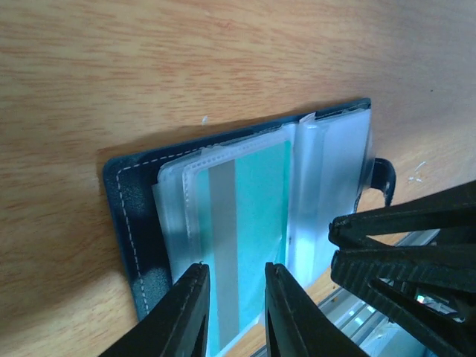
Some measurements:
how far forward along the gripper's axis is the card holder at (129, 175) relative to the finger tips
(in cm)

Approximately 0.7 centimetres.

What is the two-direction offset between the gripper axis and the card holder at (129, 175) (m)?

It's 0.033 metres left and 0.034 metres up.

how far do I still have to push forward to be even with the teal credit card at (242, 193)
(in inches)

1.0 inches from the fingertips.

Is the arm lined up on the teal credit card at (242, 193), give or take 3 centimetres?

Yes

